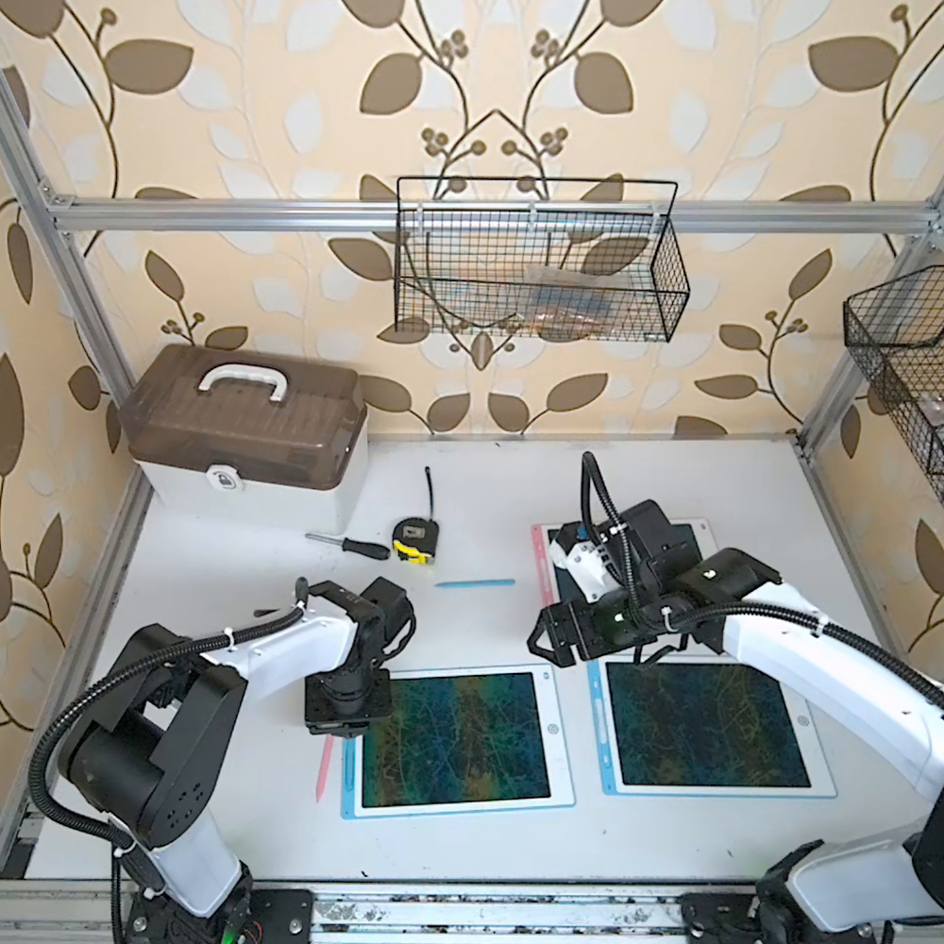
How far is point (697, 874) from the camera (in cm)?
79.6
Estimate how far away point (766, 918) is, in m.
0.67
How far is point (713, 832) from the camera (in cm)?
85.5
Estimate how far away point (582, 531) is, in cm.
76.4
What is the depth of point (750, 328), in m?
1.09
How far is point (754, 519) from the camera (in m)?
1.11
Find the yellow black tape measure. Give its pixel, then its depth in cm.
(415, 541), 106.7 cm
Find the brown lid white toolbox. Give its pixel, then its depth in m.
(278, 441), 0.945 m
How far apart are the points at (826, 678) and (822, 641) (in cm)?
3.0
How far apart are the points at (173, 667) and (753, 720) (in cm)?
73.8
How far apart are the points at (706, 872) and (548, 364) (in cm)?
75.0
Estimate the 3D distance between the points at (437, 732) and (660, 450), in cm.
63.6
